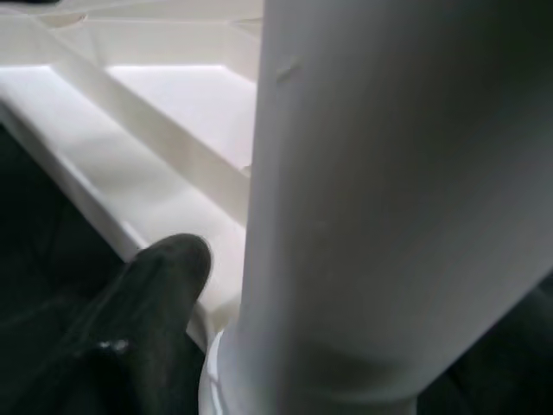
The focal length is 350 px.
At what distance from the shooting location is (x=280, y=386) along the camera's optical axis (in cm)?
6.8

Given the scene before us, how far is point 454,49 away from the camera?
0.041 meters

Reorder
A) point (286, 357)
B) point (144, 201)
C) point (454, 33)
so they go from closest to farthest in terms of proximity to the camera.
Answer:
point (454, 33) → point (286, 357) → point (144, 201)

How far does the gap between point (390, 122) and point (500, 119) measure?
13mm

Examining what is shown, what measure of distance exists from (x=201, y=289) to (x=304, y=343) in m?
0.033

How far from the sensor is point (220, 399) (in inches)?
3.02

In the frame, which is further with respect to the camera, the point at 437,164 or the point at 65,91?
the point at 65,91

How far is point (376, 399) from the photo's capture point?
0.066 m

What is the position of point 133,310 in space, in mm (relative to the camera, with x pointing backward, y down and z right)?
(-60, 18, -25)

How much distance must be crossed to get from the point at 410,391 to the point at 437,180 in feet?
0.142

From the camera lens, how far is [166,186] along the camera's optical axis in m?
0.166

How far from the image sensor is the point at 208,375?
79mm

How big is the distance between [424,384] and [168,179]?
0.139m

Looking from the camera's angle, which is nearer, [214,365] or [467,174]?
[467,174]

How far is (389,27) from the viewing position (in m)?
0.044

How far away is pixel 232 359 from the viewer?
0.255ft

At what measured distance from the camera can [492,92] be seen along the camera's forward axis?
0.137 ft

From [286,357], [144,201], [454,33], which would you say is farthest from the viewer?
[144,201]

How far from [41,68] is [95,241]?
13.7cm

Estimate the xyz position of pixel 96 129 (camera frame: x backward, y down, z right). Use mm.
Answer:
(-187, -40, -96)

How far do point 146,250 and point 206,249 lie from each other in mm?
19

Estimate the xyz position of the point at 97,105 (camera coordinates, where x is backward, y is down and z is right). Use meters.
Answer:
(-0.204, -0.057, -0.104)
